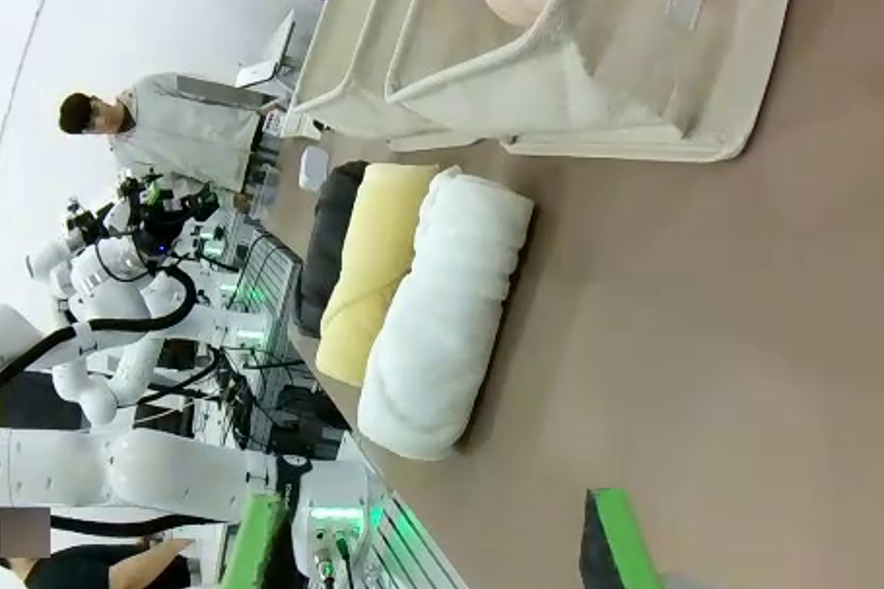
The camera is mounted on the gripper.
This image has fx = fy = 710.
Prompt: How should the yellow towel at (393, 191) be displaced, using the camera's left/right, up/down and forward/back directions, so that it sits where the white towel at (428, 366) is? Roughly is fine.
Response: right by 37 mm, then down by 157 mm, then back by 147 mm

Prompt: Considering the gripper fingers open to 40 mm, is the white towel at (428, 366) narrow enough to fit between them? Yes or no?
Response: no

